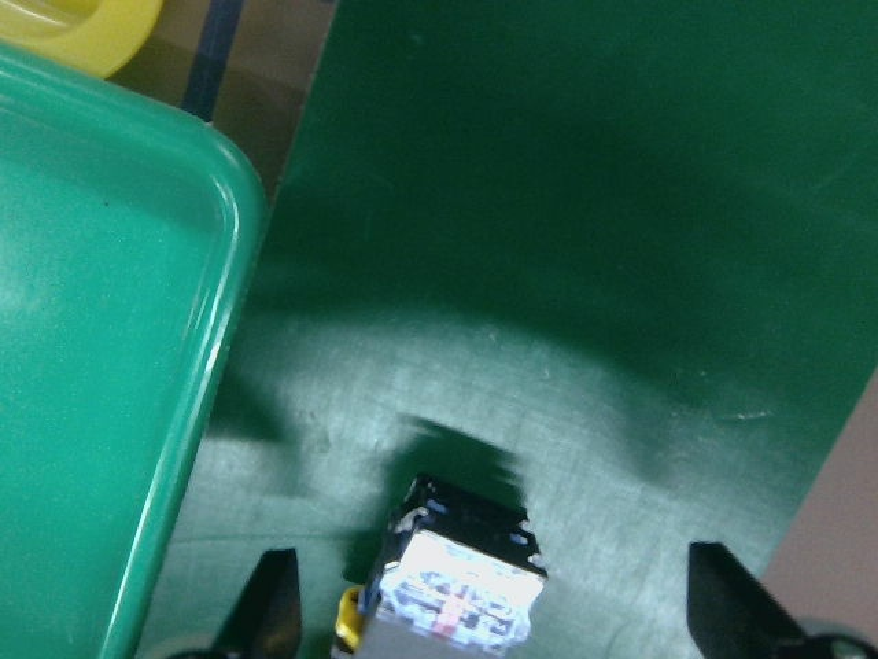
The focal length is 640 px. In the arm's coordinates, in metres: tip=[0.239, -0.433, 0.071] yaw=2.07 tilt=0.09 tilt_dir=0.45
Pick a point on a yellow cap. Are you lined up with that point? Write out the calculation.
Yellow cap: at (89, 35)
Where the gripper would land: (488, 559)
Error right in the picture ≈ -0.103 m
Error up in the picture ≈ 0.135 m
Picture right, in the arm's axes = (cos(yaw), sin(yaw)) = (cos(2.07), sin(2.07)) = (-0.479, 0.878)
Picture up, in the arm's axes = (-sin(yaw), cos(yaw)) = (-0.878, -0.479)
Move = error right · picture right + error up · picture up = -0.103 · (-0.479, 0.878) + 0.135 · (-0.878, -0.479) = (-0.069, -0.155) m
New position = tip + move = (0.239, -0.433) + (-0.069, -0.155) = (0.170, -0.588) m
Length of the move = √((-0.069)² + (-0.155)²) = 0.170 m
Lined up (within 0.02 m)? 0.170 ≥ 0.02, so no
